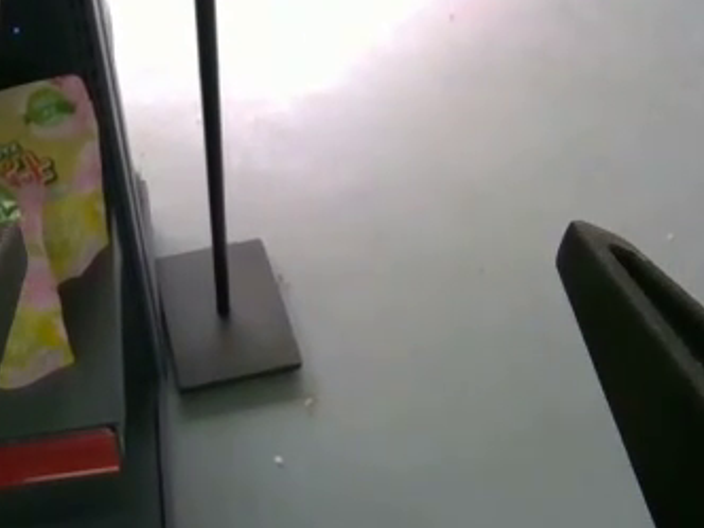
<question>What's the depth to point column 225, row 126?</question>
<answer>160.7 centimetres</answer>
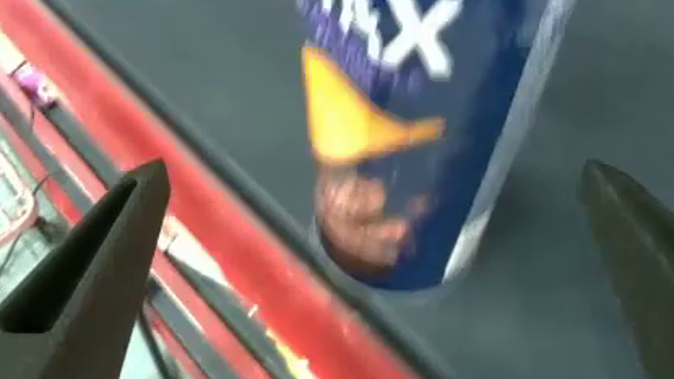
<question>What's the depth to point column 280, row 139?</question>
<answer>25.1 centimetres</answer>
